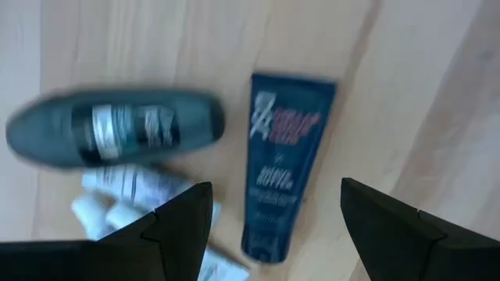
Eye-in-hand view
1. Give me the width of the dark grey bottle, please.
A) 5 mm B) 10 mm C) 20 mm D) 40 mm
D
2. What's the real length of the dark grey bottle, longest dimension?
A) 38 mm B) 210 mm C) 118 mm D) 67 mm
C
